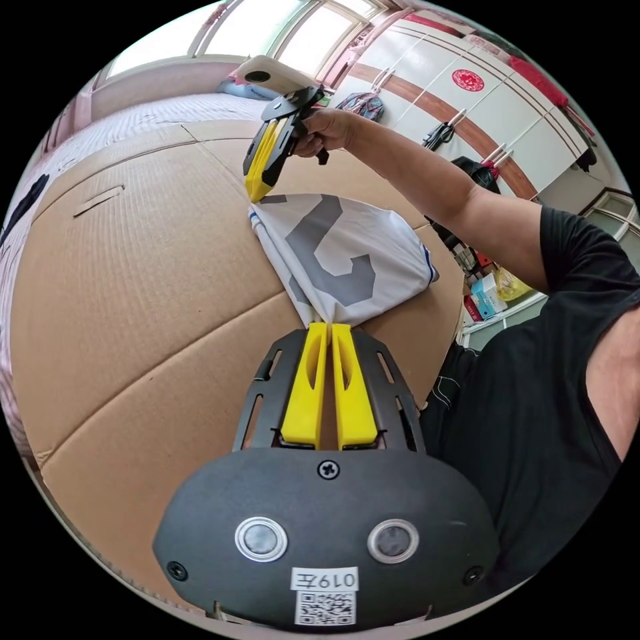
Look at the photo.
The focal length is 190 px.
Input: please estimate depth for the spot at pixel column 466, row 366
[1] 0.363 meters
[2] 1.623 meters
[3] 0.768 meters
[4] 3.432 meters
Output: [1] 0.363 meters
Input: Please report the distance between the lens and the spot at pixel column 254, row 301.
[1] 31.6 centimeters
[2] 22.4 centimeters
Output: [2] 22.4 centimeters
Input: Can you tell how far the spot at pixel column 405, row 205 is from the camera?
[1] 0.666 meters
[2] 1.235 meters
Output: [1] 0.666 meters
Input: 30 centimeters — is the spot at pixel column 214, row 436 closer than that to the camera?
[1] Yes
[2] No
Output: [1] Yes
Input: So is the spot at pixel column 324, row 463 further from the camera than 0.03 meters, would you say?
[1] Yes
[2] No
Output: [1] Yes
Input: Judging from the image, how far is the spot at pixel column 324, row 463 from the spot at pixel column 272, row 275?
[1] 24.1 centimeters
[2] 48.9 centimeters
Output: [1] 24.1 centimeters
